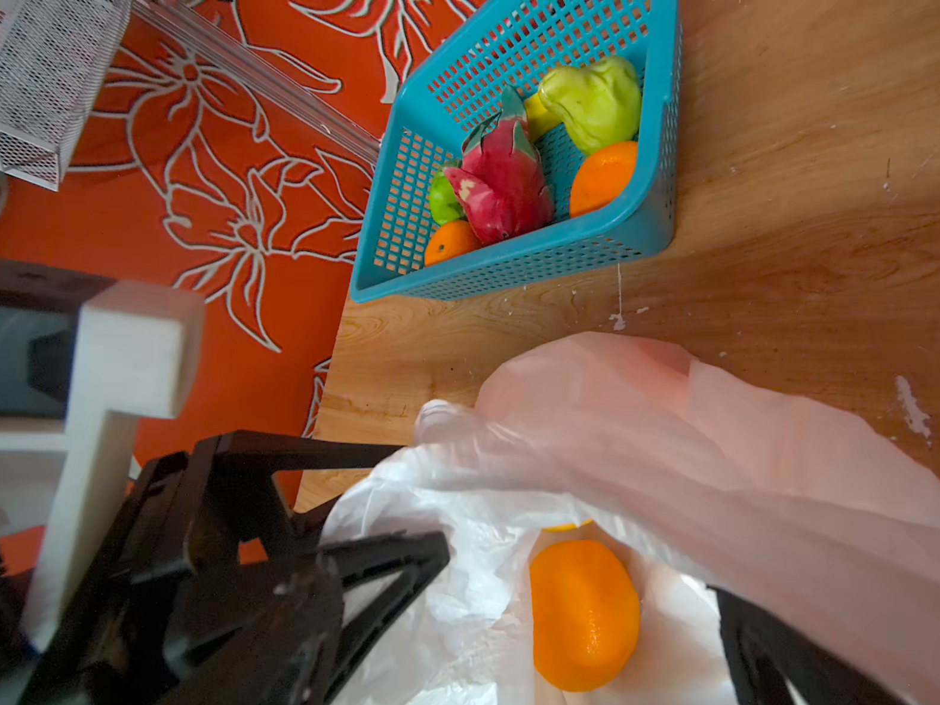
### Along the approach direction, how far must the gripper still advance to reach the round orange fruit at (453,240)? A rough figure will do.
about 36cm

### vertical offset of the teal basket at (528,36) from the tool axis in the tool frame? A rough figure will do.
up by 16cm

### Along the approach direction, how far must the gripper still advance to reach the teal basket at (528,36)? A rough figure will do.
about 41cm

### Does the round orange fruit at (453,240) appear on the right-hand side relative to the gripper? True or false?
false

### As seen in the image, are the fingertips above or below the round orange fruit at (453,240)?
below

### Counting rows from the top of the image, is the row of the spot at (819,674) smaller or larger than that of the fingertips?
larger

